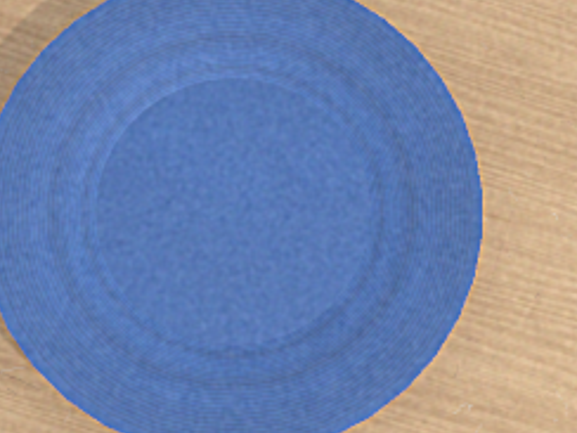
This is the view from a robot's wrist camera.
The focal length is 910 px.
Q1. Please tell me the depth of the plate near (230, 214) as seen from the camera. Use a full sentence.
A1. The range from the camera to the plate near (230, 214) is 346 mm.

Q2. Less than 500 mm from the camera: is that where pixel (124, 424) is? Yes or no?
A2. yes

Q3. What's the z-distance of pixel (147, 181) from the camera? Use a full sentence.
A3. Pixel (147, 181) has a depth from the camera of 347 mm.

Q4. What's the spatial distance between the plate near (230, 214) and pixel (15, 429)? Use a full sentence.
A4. In the real scene, the plate near (230, 214) and pixel (15, 429) are separated by 110 mm, point to point.

